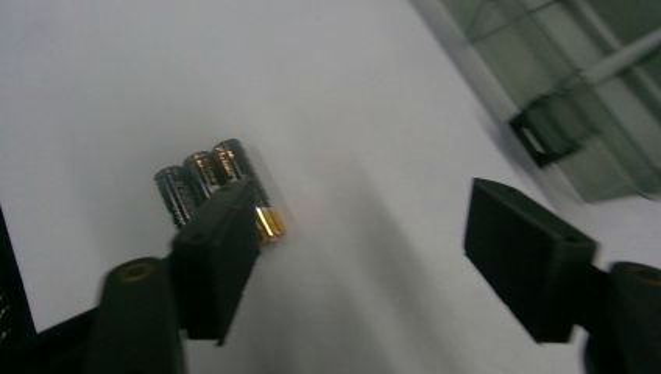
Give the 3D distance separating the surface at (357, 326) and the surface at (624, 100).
around 16.4 centimeters
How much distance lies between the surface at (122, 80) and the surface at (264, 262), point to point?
around 12.1 centimeters
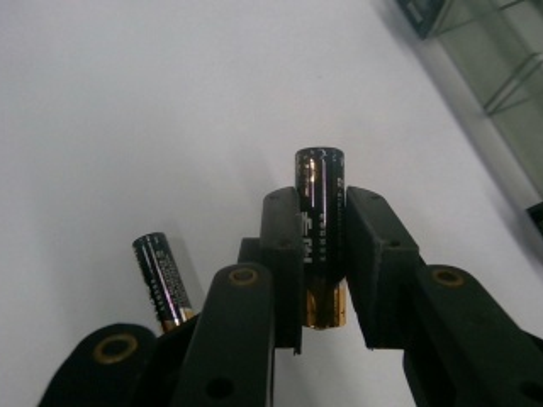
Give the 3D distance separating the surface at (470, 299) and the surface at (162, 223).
around 13.5 centimeters
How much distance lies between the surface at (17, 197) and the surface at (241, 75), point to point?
around 12.1 centimeters
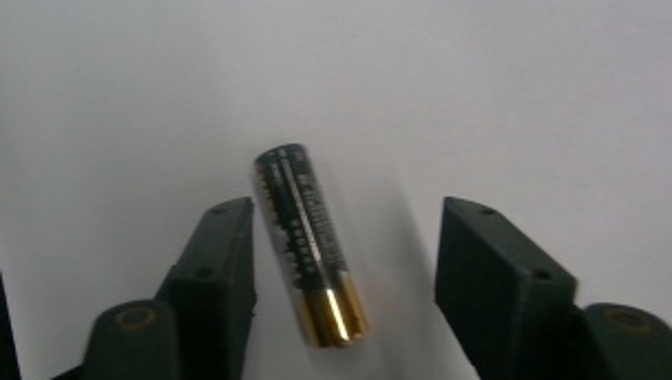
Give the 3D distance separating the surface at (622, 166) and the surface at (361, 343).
around 8.1 centimeters
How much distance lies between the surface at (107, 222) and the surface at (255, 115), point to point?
around 5.0 centimeters
